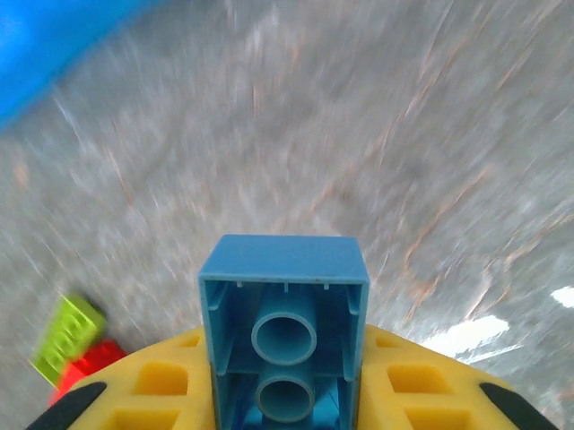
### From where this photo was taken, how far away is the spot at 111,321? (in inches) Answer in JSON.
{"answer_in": 10}

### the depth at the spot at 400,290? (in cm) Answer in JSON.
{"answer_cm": 18}

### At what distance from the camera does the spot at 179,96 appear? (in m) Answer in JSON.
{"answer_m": 0.21}

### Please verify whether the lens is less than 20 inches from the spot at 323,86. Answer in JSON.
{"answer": true}

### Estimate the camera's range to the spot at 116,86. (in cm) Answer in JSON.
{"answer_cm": 23}

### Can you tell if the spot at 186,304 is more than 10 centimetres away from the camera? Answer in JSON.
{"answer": true}

